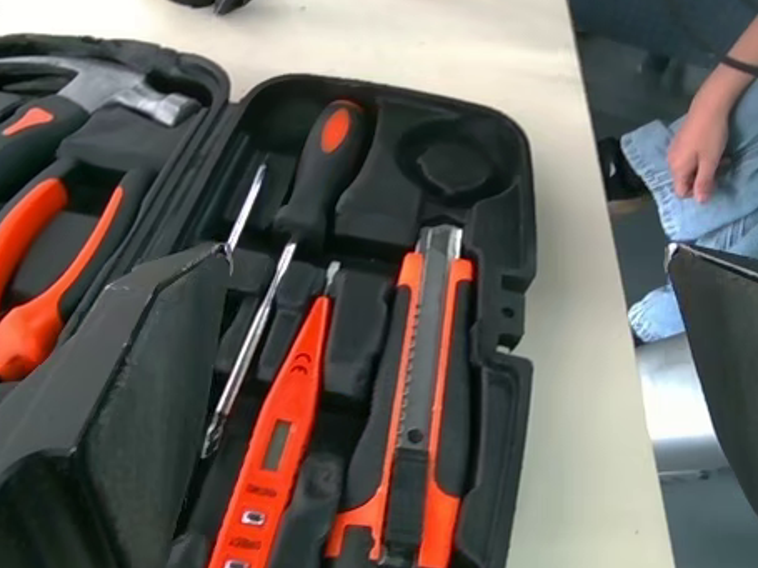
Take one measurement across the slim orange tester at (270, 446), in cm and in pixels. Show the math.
Real size ≈ 1.7 cm
Endpoints: (250, 440), (303, 456)
Apparent size = sqrt((303 - 250)^2 + (456 - 440)^2) = 55 px
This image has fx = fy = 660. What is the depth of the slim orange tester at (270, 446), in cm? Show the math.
Distance = focal length * real size / apparent size = 660 * 1.7 / 55 = 20.4 cm
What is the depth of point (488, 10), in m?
0.44
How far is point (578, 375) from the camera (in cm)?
26.3
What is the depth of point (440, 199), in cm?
29.6
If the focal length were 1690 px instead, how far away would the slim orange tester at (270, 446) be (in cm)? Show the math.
Distance = focal length * real size / apparent size = 1690 * 1.7 / 55 = 52.2 cm
